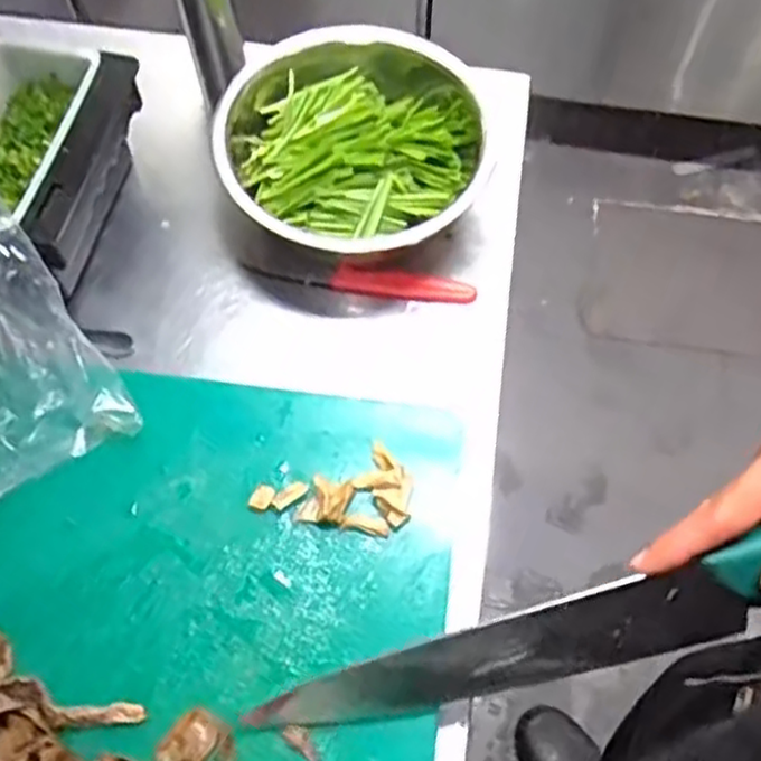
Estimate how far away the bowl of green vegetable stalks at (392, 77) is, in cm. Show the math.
Edges: (210, 140), (491, 140)
Real size ≈ 18.8 cm
Size in the image = 491 - 210 = 281 px
Focal length ≈ 810 px
Distance from the camera = focal length * real size / size in the image = 810 * 18.8 / 281 = 54.2 cm
